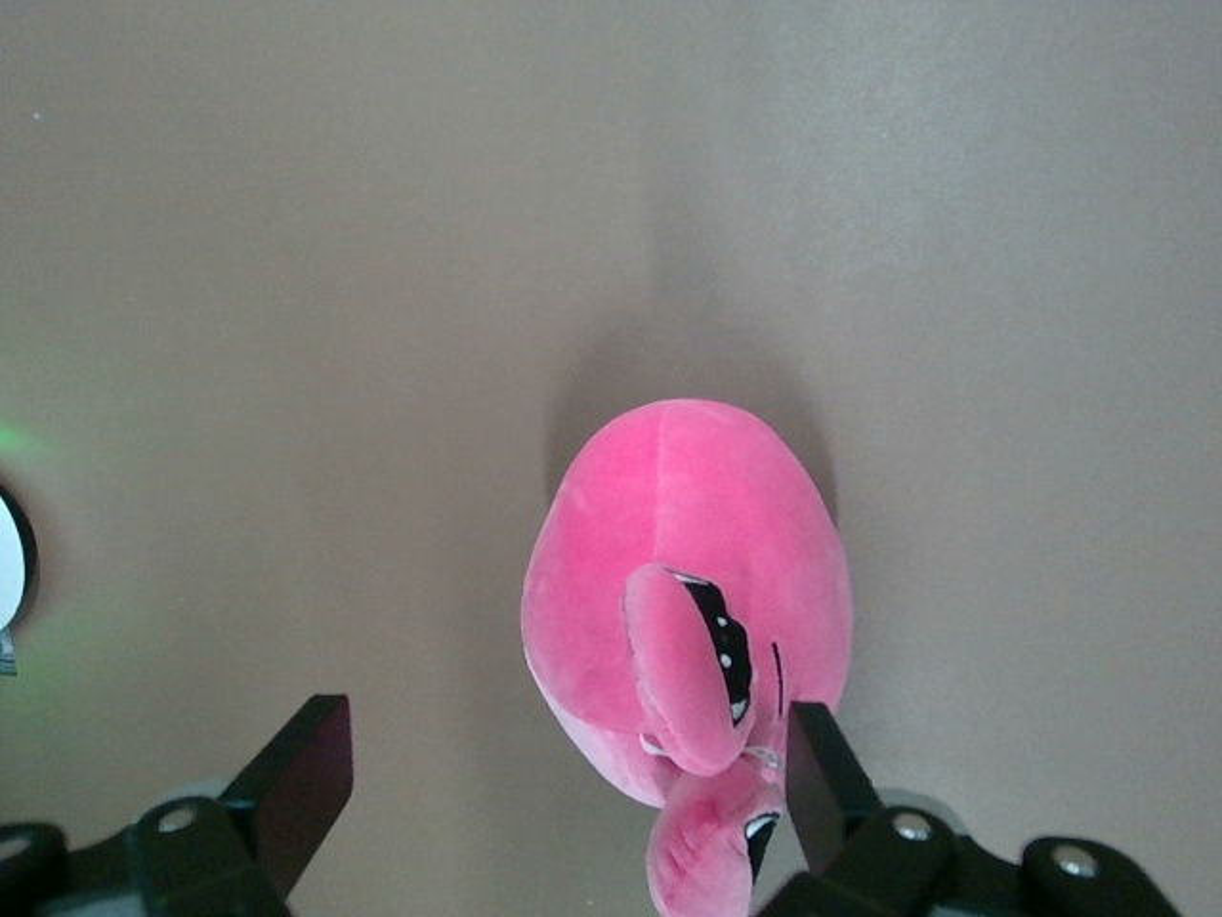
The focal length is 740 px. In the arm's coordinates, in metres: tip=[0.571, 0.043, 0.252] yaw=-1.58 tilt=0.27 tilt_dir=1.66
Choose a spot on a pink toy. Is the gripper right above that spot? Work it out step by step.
Pink toy: pixel (684, 602)
Going straight down, the gripper lands at: (629, 661)
Gap right in the picture ≈ 0.014 m
Gap up in the picture ≈ 0.013 m
Picture right, in the arm's axes = (cos(yaw), sin(yaw)) = (cos(-1.58), sin(-1.58)) = (-0.009, -1.000)
Picture up, in the arm's axes = (-sin(yaw), cos(yaw)) = (1.000, -0.009)
Move = gap right × picture right + gap up × picture up = 0.014 × (-0.009, -1.000) + 0.013 × (1.000, -0.009) = (0.013, -0.014) m
Goal = tip + move = (0.571, 0.043) + (0.013, -0.014) = (0.584, 0.029) m
Distance to move = √(0.013² + (-0.014)²) = 0.019 m
Lined up (within 0.02 m)? 0.019 < 0.02, so yes
